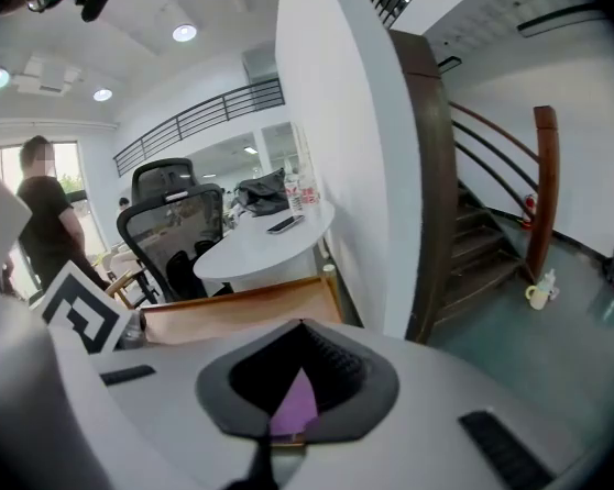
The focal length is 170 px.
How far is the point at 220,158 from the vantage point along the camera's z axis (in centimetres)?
369.5

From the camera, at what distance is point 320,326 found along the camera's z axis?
95mm

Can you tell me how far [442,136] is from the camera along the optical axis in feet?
1.005

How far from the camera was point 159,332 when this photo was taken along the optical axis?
0.320 m

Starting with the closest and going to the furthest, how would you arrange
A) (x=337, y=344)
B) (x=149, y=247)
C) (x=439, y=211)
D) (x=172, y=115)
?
(x=337, y=344) < (x=439, y=211) < (x=149, y=247) < (x=172, y=115)

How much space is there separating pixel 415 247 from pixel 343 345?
1.507ft

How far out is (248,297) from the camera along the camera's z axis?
0.403 meters

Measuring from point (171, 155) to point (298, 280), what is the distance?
16.412ft

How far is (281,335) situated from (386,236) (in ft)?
1.341

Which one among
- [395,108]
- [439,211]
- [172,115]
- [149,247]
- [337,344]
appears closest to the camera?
[337,344]

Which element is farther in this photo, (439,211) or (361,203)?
(361,203)

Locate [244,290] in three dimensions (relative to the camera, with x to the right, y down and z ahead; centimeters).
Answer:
(-16.8, 12.5, 42.8)

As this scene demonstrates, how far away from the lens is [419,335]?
0.611 m

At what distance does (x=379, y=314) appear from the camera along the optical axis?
1.963 ft

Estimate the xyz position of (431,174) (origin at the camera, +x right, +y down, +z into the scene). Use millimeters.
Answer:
(319, -177, 346)

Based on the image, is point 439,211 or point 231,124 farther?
point 231,124

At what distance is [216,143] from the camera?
325.1 cm

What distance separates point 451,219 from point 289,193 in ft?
2.092

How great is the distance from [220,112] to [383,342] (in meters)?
4.764

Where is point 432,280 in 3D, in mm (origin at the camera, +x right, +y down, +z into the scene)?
(425, 124, 483)

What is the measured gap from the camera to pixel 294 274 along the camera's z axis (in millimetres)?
466

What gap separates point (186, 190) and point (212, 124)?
397.3 cm
